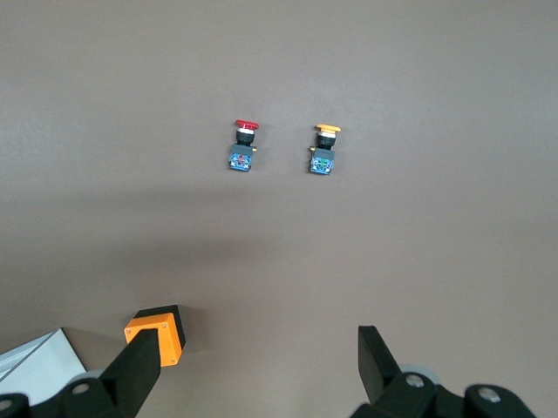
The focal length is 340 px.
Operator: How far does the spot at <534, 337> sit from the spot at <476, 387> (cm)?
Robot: Approximately 71.4 cm.
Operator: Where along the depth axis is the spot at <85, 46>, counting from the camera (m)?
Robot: Approximately 0.517 m.
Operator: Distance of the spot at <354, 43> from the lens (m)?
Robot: Approximately 0.531 m.
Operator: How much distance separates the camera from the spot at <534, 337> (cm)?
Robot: Approximately 63.7 cm.
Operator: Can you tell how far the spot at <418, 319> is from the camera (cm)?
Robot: Approximately 62.2 cm.
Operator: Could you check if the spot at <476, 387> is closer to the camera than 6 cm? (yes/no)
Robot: No.
